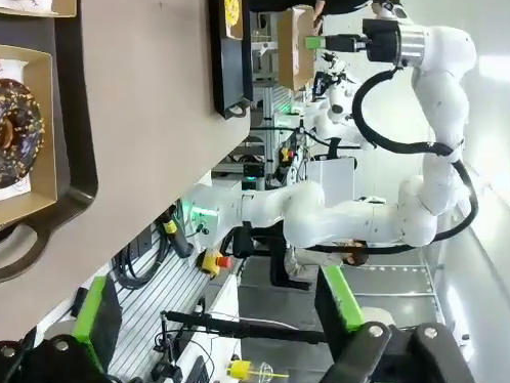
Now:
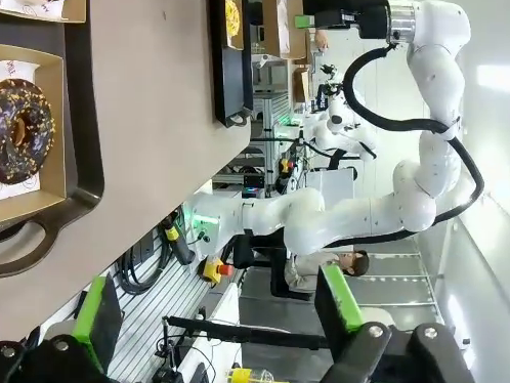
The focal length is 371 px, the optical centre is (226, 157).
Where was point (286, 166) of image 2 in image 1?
[286, 155]
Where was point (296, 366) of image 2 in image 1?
[295, 356]
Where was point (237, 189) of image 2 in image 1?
[236, 179]
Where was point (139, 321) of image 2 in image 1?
[138, 314]
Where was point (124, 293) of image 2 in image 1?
[122, 288]
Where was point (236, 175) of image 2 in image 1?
[235, 164]
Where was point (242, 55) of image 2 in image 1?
[241, 45]
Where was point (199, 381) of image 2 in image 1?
[198, 375]
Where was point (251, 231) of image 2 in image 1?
[250, 224]
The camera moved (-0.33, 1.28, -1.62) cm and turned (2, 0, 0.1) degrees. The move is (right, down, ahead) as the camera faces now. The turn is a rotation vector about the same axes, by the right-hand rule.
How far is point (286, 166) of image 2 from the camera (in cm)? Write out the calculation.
Same point in image 1: (286, 155)
Lens distortion: small
Without the rotation = (286, 155) rotated by (-2, 0, -0.1) degrees = (286, 168)
Disparity in y = 168 - 166 = 2 px, too small to triangulate
Depth by eye: about 294.7 cm
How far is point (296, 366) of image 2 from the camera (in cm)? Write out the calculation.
Same point in image 1: (295, 356)
Lens distortion: too large to triangulate
Depth by eye: about 314.1 cm
